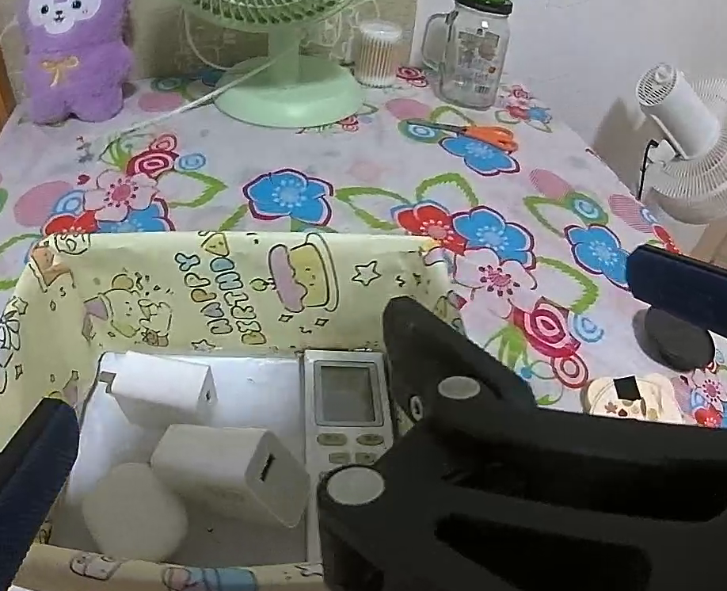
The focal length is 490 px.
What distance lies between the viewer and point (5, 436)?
0.149 m

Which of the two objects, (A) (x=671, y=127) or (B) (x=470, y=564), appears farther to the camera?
(A) (x=671, y=127)

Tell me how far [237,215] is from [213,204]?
0.025 metres

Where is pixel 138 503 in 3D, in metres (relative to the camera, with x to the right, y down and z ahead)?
(-0.098, 0.097, 0.191)

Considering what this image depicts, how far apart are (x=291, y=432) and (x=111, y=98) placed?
1.408 ft

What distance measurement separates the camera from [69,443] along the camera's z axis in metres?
0.093

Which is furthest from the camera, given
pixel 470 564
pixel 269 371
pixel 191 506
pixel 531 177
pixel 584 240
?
pixel 531 177

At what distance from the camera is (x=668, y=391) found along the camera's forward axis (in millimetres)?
284

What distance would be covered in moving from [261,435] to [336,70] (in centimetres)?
48.6

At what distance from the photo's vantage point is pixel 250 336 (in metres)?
0.257

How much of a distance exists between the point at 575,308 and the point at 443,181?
0.568 feet

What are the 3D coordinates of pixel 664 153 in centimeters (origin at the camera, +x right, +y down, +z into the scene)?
(54.7, -23.3, 71.7)

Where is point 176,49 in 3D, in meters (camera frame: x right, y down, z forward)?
(-0.230, -0.318, 0.535)

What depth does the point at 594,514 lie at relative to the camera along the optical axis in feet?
0.171

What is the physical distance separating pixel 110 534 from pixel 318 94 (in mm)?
463

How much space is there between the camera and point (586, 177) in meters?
0.498

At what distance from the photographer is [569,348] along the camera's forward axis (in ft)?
1.078

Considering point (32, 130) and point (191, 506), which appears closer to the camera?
point (191, 506)

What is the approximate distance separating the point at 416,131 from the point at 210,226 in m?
0.263

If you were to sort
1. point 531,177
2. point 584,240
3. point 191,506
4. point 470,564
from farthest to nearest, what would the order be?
point 531,177 → point 584,240 → point 191,506 → point 470,564

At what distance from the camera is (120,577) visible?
112 mm

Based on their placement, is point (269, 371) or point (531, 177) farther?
point (531, 177)

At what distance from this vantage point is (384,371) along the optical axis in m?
0.265
